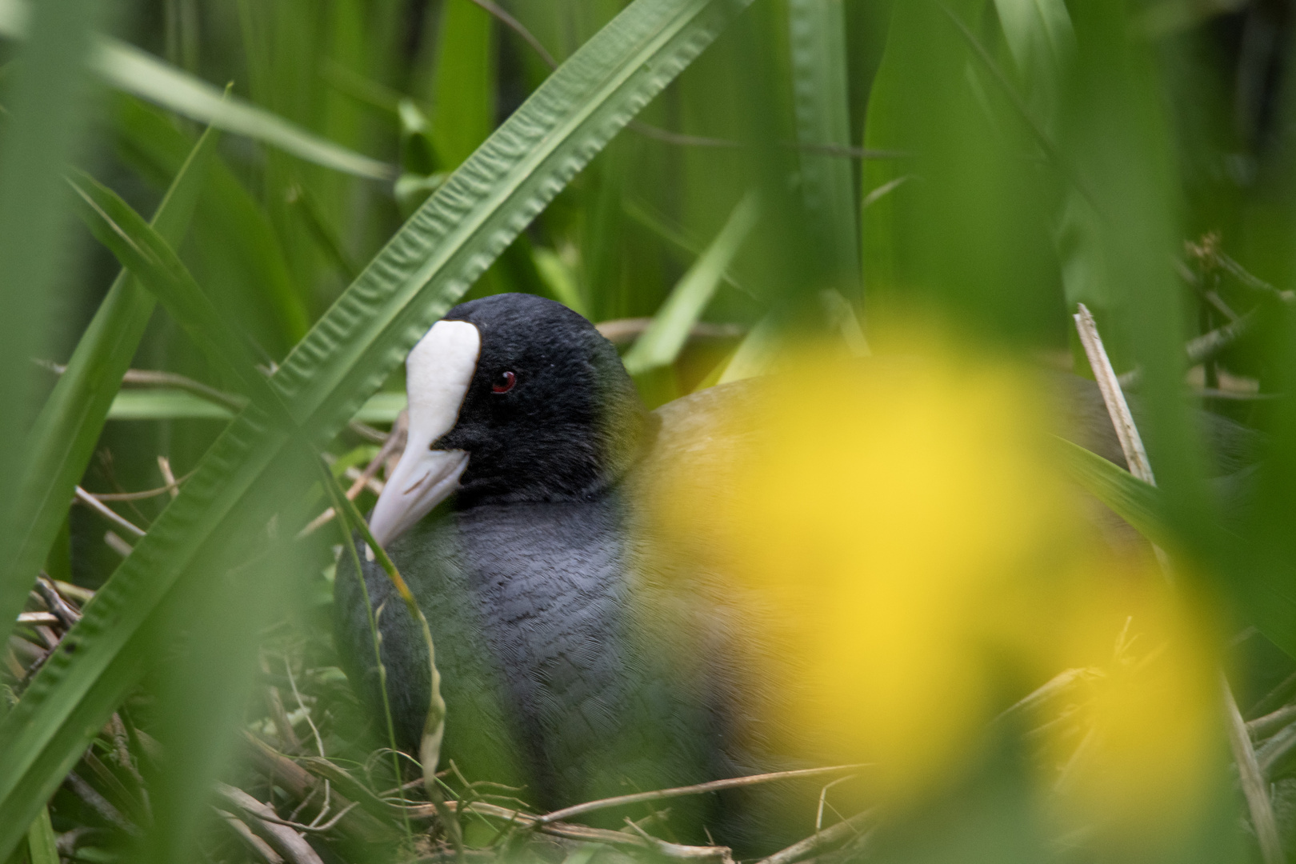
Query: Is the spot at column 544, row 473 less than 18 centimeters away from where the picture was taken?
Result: No.
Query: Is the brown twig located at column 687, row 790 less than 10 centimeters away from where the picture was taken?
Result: No.
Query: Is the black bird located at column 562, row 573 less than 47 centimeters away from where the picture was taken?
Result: Yes.
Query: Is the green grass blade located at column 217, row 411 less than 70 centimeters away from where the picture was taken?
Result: Yes.
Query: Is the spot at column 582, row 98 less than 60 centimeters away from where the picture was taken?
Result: Yes.
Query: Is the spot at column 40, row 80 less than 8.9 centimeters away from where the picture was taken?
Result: No.
